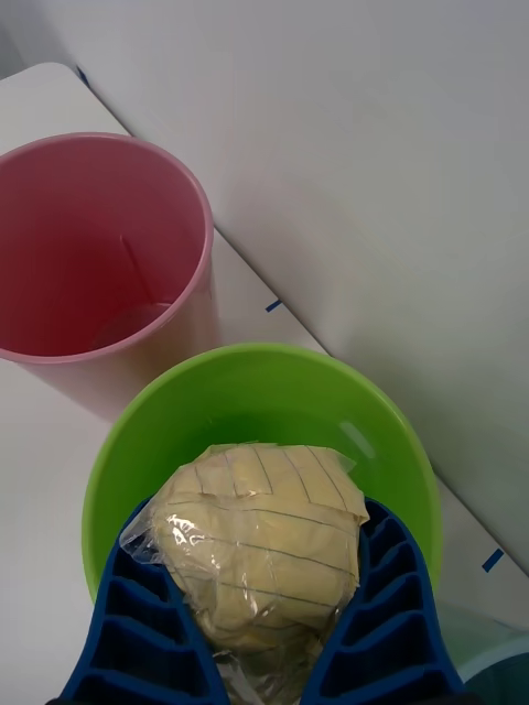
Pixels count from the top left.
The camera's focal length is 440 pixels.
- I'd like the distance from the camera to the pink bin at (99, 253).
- 37.3 cm
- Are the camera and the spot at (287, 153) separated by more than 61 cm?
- no
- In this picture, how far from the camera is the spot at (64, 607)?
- 37.3 cm
